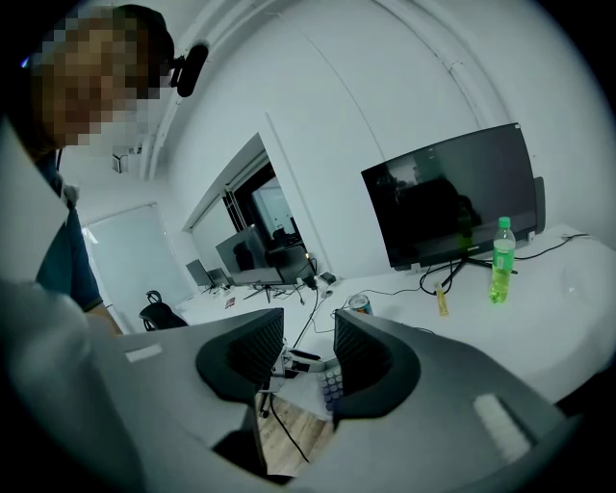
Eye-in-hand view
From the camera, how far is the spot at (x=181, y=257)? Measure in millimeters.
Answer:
Around 1890 mm.
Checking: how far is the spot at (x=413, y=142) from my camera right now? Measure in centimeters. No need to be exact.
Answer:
Around 48 cm.
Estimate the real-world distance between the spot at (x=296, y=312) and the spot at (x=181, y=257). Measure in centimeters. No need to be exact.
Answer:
Around 232 cm.
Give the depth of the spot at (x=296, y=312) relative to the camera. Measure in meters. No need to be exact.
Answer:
Around 0.66 m.
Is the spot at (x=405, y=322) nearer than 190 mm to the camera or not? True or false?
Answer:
False.
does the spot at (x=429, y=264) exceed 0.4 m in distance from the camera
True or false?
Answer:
True.
